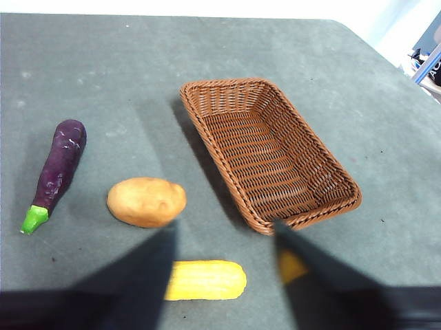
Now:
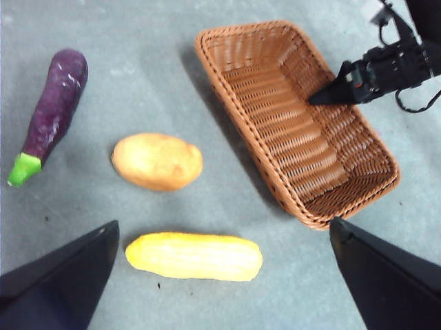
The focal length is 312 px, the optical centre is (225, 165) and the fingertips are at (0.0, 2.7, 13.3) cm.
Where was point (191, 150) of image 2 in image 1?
[174, 187]
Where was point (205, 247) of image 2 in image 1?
[191, 270]
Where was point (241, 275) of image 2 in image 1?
[227, 293]
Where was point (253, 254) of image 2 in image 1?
[237, 273]
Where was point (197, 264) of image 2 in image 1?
[185, 285]
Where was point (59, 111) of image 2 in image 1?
[62, 168]
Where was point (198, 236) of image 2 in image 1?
[185, 262]
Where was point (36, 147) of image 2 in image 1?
[43, 199]
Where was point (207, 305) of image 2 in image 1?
[200, 327]
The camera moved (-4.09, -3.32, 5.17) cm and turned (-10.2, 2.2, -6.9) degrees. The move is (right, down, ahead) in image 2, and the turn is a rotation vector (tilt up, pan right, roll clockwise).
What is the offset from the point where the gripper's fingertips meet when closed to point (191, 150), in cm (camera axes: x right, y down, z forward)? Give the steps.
Same point in image 1: (174, 187)
Lens distortion: small
Corrected for the turn = (174, 187) rotated by (10.2, -2.2, 6.9) degrees = (162, 124)
Shift in x = 162 − 191 = -29 px
Pixels from centre = 162 − 225 = -63 px
Depth = (focal length × move right − pixels from centre × move ahead) / shift = (312 × (-4.09) − (-63) × 5.17) / (-29) = (-1276.08 − (-325.71)) / (-29) = -950.37 / (-29) = 32.8 cm
Right of the camera = (x − centre x) × depth / focal length = (191 − 225) × 32.8 / 312 = -3.6 cm
Down from the camera = (y − centre y) × depth / focal length = (150 − 165) × 32.8 / 312 = -1.6 cm
Offset = (right, down, depth) − fingertips = (-3.6, -1.6, 32.8) − (0.0, 2.7, 13.3) = (-3.6, -4.3, 19.5) cm
Is that point where the fingertips would close? no
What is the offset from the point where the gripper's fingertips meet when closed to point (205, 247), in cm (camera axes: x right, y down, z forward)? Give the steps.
Same point in image 1: (191, 270)
Lens distortion: small
Corrected for the turn = (191, 270) rotated by (10.2, -2.2, 6.9) degrees = (172, 206)
Shift in y = 206 − 247 = -41 px
Pixels from centre = 206 − 165 = 41 px
Depth = (focal length × move down − pixels from centre × move ahead) / shift = (312 × (-3.32) − 41 × 5.17) / (-41) = (-1035.84 − 211.97) / (-41) = -1247.81 / (-41) = 30.4 cm
Right of the camera = (x − centre x) × depth / focal length = (205 − 225) × 30.4 / 312 = -1.9 cm
Down from the camera = (y − centre y) × depth / focal length = (247 − 165) × 30.4 / 312 = 8.0 cm
Offset = (right, down, depth) − fingertips = (-1.9, 8.0, 30.4) − (0.0, 2.7, 13.3) = (-1.9, 5.3, 17.1) cm
Is that point where the fingertips would close? no
